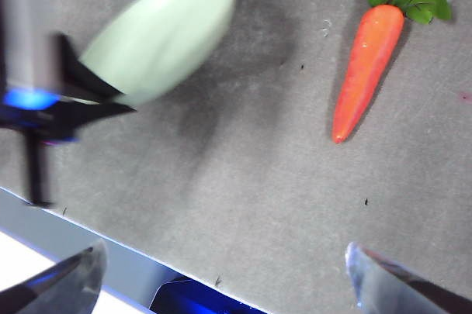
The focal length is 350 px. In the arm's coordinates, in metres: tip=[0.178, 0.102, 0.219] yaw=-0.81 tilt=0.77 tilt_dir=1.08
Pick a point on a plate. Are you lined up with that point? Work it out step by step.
Plate: pixel (157, 50)
Going straight down, the gripper lands at: (292, 289)
Gap right in the image ≈ -0.095 m
Gap up in the image ≈ 0.195 m
Image right, in the arm's axes = (cos(yaw), sin(yaw)) = (cos(-0.81), sin(-0.81)) = (0.689, -0.724)
Image up, in the arm's axes = (-sin(yaw), cos(yaw)) = (0.724, 0.689)
Move = gap right · image right + gap up · image up = -0.095 · (0.689, -0.724) + 0.195 · (0.724, 0.689) = (0.076, 0.203) m
Target = tip + move = (0.178, 0.102) + (0.076, 0.203) = (0.254, 0.305) m
Length of the move = √(0.076² + 0.203²) = 0.217 m
Lined up (within 0.02 m)? 0.217 ≥ 0.02, so no
